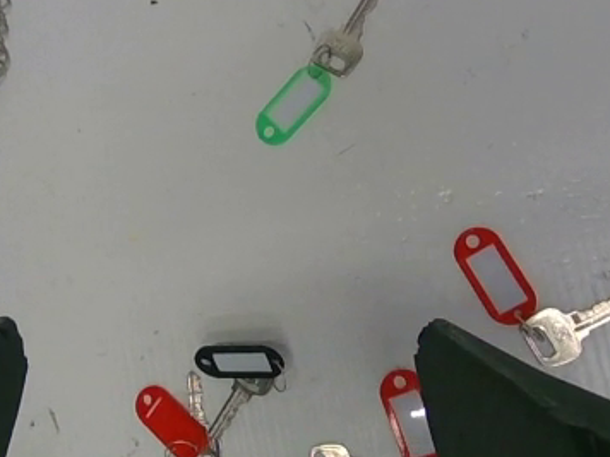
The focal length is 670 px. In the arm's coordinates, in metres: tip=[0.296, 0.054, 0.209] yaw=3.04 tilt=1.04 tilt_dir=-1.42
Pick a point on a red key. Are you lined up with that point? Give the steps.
Red key: at (161, 411)
Where the gripper would land if lowered vertically: (379, 328)
Offset right in the picture ≈ -0.119 m
Offset up in the picture ≈ -0.046 m
Picture right, in the arm's axes = (cos(yaw), sin(yaw)) = (cos(3.04), sin(3.04)) = (-0.995, 0.101)
Picture up, in the arm's axes = (-sin(yaw), cos(yaw)) = (-0.101, -0.995)
Move = offset right × picture right + offset up × picture up = -0.119 × (-0.995, 0.101) + (-0.046) × (-0.101, -0.995) = (0.123, 0.034) m
Goal = tip + move = (0.296, 0.054) + (0.123, 0.034) = (0.419, 0.088) m
Distance to move = √(0.123² + 0.034²) = 0.128 m
Lined up (within 0.02 m)? 0.128 ≥ 0.02, so no
